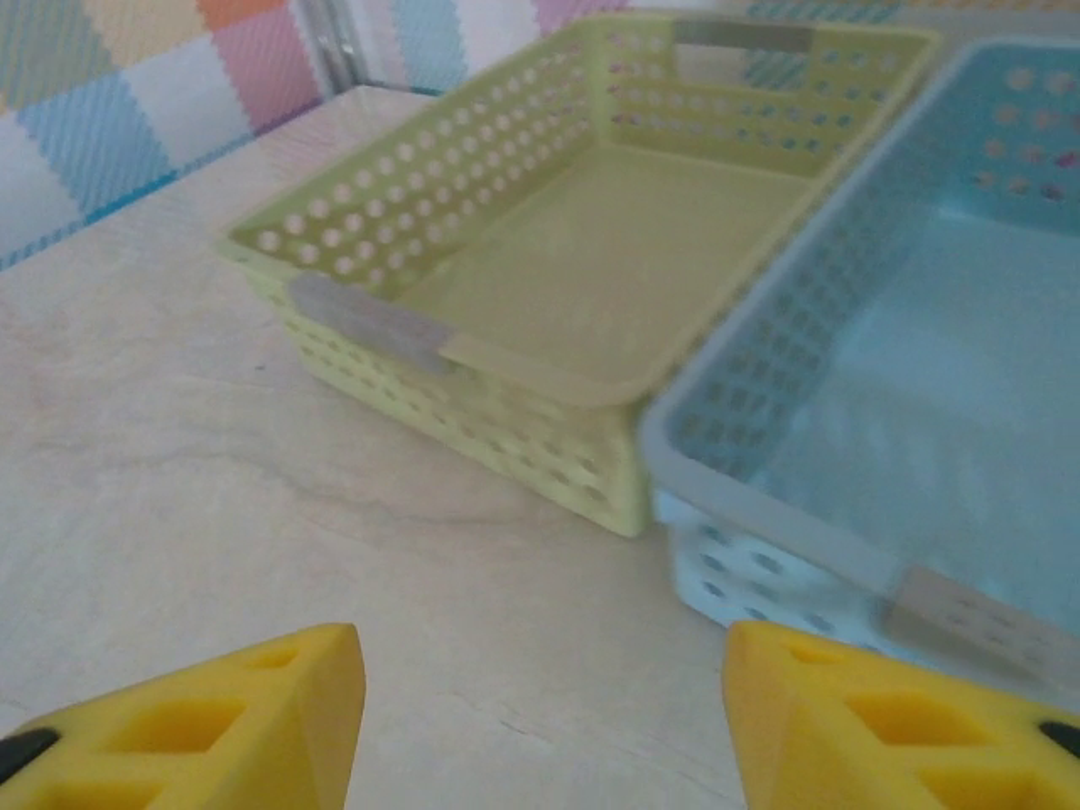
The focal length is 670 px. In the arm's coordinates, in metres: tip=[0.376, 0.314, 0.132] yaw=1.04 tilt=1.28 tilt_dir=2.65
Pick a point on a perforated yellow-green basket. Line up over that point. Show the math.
Perforated yellow-green basket: pixel (491, 424)
Where the gripper would land: below the picture
Offset right in the picture ≈ -0.027 m
Offset up in the picture ≈ 0.125 m
Picture right, in the arm's axes = (cos(yaw), sin(yaw)) = (cos(1.04), sin(1.04)) = (0.506, 0.862)
Picture up, in the arm's axes = (-sin(yaw), cos(yaw)) = (-0.862, 0.506)
Move = offset right * picture right + offset up * picture up = -0.027 * (0.506, 0.862) + 0.125 * (-0.862, 0.506) = (-0.121, 0.040) m
Target = tip + move = (0.376, 0.314) + (-0.121, 0.040) = (0.255, 0.354) m
Distance to move = sqrt((-0.121)^2 + 0.040^2) = 0.127 m
Lined up to begin with (within 0.02 m)? 0.127 >= 0.02, so no
